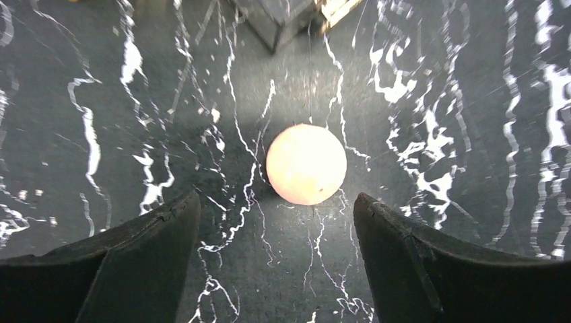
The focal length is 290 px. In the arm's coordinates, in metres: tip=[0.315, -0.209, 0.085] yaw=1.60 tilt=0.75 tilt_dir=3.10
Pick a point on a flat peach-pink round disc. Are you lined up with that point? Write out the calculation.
Flat peach-pink round disc: pixel (306, 163)
Where the gripper would land, going straight down: (271, 178)
Offset right in the image: about 0.024 m
Offset up in the image: about 0.010 m
Image right, in the arm's axes = (cos(yaw), sin(yaw)) = (cos(1.60), sin(1.60)) = (-0.029, 1.000)
Image up, in the arm's axes = (-sin(yaw), cos(yaw)) = (-1.000, -0.029)
Move = offset right * image right + offset up * image up = 0.024 * (-0.029, 1.000) + 0.010 * (-1.000, -0.029) = (-0.011, 0.024) m
New position = tip + move = (0.315, -0.209) + (-0.011, 0.024) = (0.304, -0.185) m
Distance to move = sqrt((-0.011)^2 + 0.024^2) = 0.026 m
Lined up (within 0.02 m)? 0.026 >= 0.02, so no
